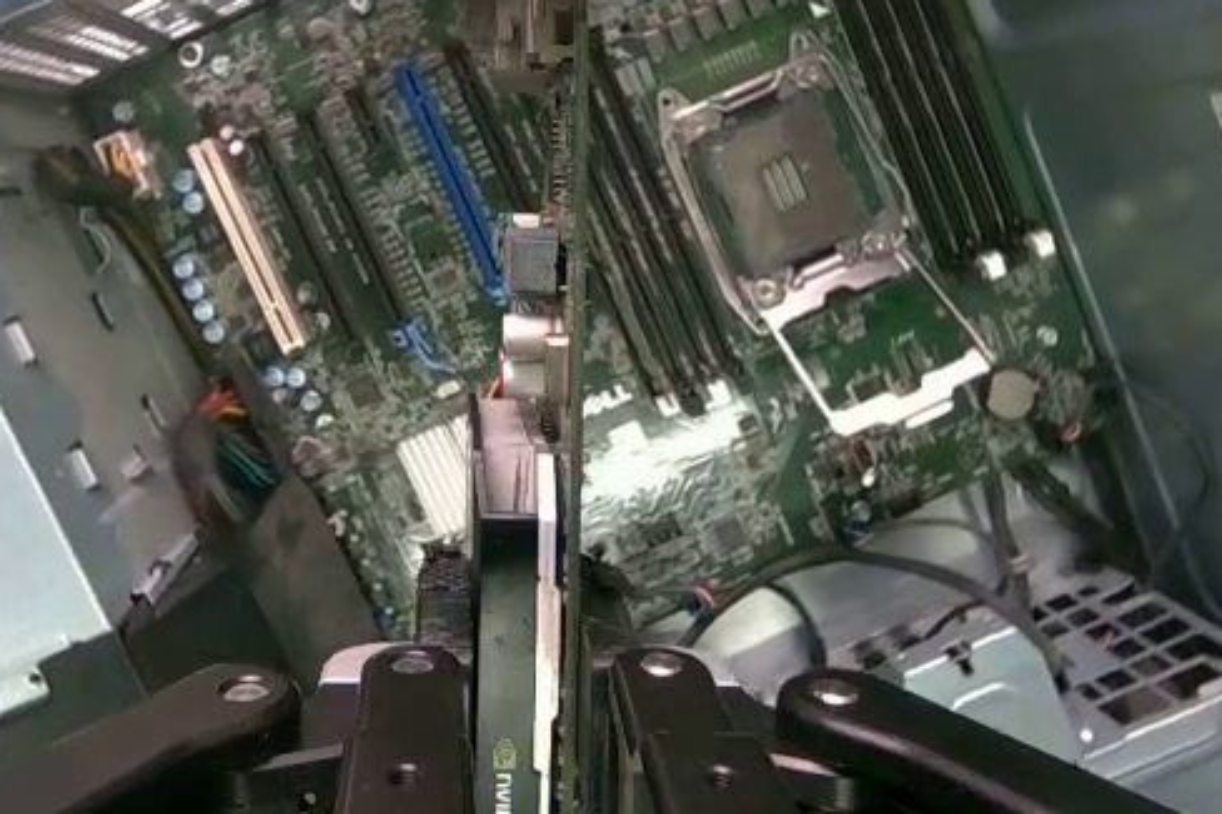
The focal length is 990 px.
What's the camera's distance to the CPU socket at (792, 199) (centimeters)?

38.0

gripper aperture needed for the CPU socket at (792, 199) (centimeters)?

7.8

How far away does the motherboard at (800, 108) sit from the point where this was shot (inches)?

14.8

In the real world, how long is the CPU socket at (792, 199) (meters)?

0.138

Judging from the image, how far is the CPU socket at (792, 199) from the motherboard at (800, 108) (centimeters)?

3.4

